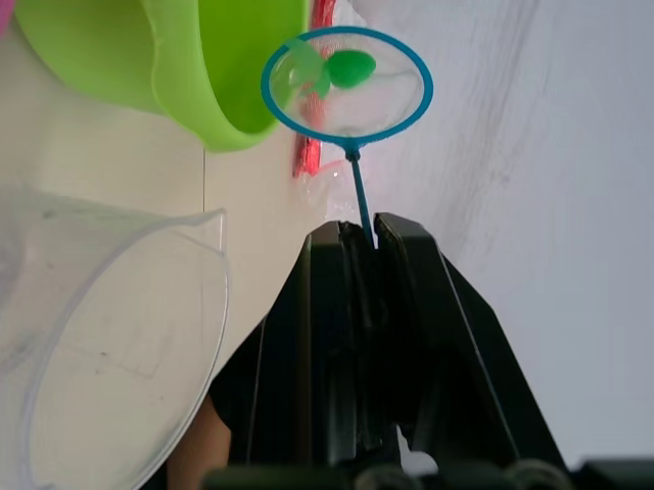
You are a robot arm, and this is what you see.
Can you tell how far the green fish located at x=351, y=68 is from the camera?
(A) 17.5 centimeters (B) 12.0 centimeters
A
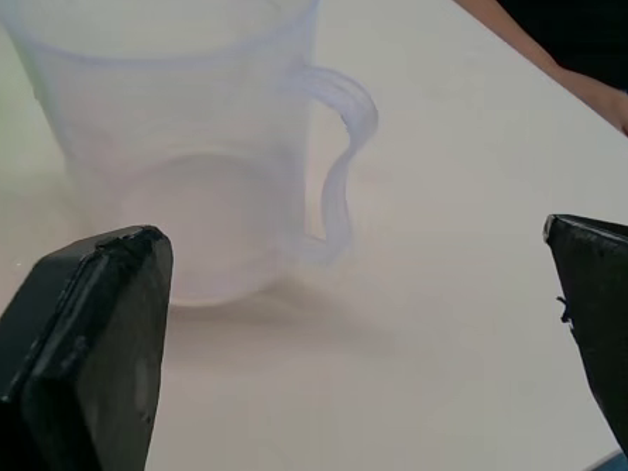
Can you tell how far the spot at x=614, y=271 is from the camera?
(A) 33.5 centimeters (B) 7.6 centimeters (C) 16.0 centimeters
B
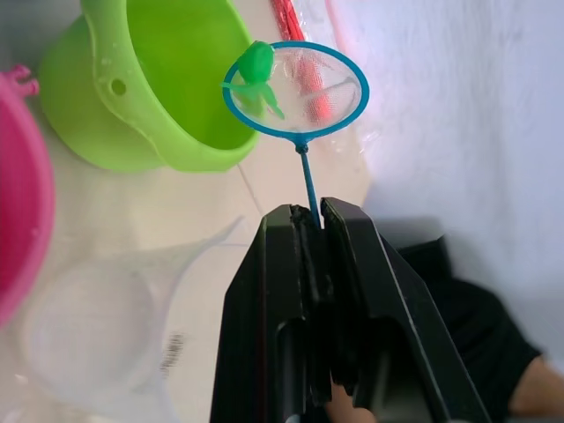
Can you tell how far the green fish located at x=256, y=71 is from the camera?
(A) 17.5 centimeters (B) 11.6 centimeters (C) 7.7 centimeters
A
